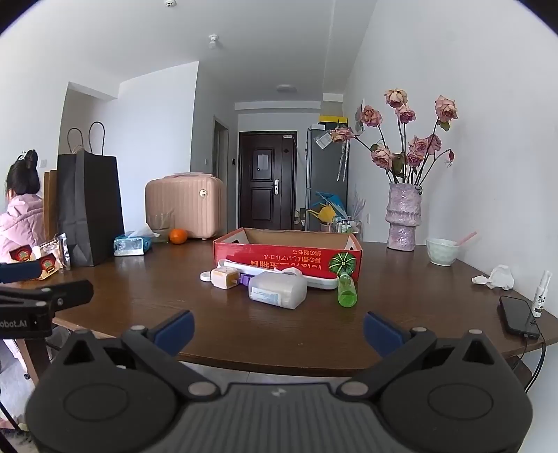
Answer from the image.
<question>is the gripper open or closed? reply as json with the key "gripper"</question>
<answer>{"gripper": "open"}</answer>
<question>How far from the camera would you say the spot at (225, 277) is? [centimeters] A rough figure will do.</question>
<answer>48</answer>
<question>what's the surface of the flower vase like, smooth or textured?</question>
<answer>textured, with bumpy ridges</answer>
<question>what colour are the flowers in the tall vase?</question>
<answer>dusty pink</answer>
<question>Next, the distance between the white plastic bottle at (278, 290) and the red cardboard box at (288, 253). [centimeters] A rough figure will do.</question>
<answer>14</answer>
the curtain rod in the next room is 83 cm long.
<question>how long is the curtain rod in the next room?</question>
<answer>83 cm</answer>
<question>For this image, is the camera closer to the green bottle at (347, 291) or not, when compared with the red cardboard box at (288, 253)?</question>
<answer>yes</answer>
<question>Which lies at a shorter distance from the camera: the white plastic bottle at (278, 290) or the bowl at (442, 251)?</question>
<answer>white plastic bottle</answer>
